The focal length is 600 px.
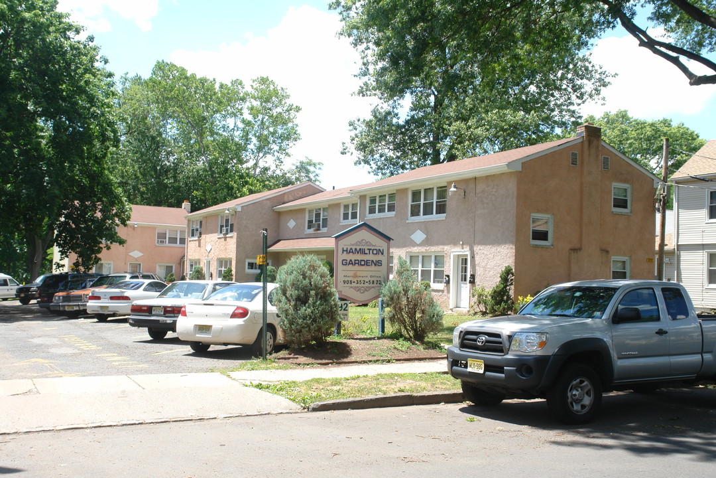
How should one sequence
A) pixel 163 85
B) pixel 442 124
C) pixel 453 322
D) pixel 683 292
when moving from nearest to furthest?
pixel 683 292, pixel 453 322, pixel 442 124, pixel 163 85

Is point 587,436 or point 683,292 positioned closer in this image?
point 587,436

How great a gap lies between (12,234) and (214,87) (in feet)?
104

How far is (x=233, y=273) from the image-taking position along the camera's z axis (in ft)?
121

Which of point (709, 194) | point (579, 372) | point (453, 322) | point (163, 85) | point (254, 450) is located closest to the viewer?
point (254, 450)

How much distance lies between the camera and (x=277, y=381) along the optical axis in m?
9.46

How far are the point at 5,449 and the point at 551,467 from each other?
17.3 feet

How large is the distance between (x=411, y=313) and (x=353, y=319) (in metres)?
6.14

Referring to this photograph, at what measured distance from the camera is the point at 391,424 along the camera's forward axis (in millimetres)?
7512

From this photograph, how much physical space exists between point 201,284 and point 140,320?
173cm

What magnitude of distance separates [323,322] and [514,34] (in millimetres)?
8803

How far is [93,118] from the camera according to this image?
28.5 meters

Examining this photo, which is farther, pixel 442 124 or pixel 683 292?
pixel 442 124

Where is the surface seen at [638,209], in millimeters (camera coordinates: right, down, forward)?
(11435, -1202, 24641)

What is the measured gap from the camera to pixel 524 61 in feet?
53.2

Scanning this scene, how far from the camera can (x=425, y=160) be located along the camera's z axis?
139 feet

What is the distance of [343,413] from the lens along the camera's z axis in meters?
8.07

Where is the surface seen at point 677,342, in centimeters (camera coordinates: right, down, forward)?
(444, 143, 839)

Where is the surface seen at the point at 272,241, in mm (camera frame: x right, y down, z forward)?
(-5487, 149, 38969)

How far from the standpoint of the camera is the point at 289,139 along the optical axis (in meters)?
60.8

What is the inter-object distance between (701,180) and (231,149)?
41.0m

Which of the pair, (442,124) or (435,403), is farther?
(442,124)

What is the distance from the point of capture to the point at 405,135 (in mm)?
41844
